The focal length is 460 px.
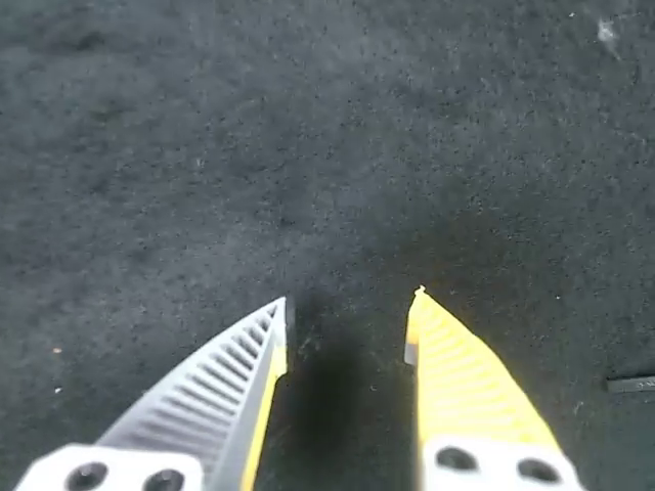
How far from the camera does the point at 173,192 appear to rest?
135 millimetres

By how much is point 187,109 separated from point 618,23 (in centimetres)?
13.8

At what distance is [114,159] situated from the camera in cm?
13.0

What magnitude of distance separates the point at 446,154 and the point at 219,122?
0.07 meters

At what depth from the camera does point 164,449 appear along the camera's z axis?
0.08 metres

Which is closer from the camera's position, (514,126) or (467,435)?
(467,435)

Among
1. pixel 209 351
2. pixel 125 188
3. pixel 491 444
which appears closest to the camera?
pixel 491 444

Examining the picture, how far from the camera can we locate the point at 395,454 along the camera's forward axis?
161 millimetres

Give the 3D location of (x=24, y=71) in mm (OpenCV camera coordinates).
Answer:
(-77, -45, 123)

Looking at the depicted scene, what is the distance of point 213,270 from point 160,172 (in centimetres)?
3.2

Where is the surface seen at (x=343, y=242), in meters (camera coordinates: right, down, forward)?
(0.009, 0.001, 0.145)

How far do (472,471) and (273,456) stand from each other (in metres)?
0.10

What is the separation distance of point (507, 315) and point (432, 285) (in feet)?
0.10

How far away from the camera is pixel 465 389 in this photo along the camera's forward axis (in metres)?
0.09

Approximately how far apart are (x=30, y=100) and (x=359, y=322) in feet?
0.37

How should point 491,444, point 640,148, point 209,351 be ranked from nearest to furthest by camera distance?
point 491,444 → point 209,351 → point 640,148

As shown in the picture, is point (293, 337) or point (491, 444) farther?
point (293, 337)

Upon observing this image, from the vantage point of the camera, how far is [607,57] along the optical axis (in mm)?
149

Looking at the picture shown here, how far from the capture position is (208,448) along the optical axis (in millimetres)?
77

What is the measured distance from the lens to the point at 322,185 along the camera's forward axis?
141mm

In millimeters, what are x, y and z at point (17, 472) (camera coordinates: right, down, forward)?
(-90, 70, 139)

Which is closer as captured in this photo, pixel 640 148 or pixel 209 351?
pixel 209 351

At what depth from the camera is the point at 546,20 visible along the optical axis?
0.14 m
